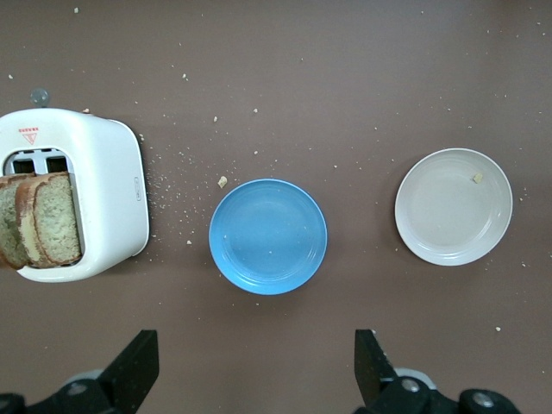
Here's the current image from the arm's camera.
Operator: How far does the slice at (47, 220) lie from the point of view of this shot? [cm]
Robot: 37.7
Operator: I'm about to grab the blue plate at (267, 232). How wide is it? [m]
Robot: 0.197
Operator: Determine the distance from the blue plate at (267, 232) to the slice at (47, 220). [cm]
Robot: 31.8
